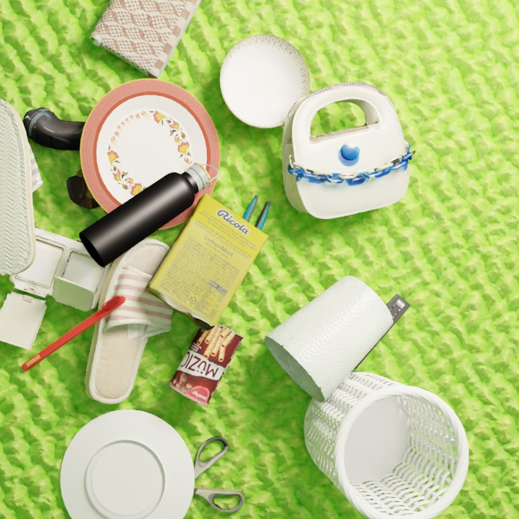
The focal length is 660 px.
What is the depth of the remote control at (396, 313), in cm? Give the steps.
Edges: (408, 302), (354, 367)
Actual size across the view ≈ 13.8 cm
Apparent size = √((408 − 354)² + (367 − 302)²) = 85 px
Depth = focal length × actual size / apparent size = 660 × 13.8 / 85 = 107.2 cm
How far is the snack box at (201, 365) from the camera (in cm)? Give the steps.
Edges: (223, 326), (186, 397)
Actual size across the view ≈ 12.5 cm
Apparent size = √((223 − 186)² + (397 − 326)²) = 80 px
Depth = focal length × actual size / apparent size = 660 × 12.5 / 80 = 103.1 cm
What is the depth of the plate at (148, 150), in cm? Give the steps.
Edges: (80, 145), (220, 146)
Actual size across the view ≈ 21.7 cm
Apparent size = √((220 − 80)² + (146 − 145)²) = 140 px
Depth = focal length × actual size / apparent size = 660 × 21.7 / 140 = 102.3 cm
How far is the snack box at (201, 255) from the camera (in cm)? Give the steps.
Edges: (256, 197), (186, 314)
Actual size across the view ≈ 20.7 cm
Apparent size = √((256 − 186)² + (314 − 197)²) = 136 px
Depth = focal length × actual size / apparent size = 660 × 20.7 / 136 = 100.5 cm
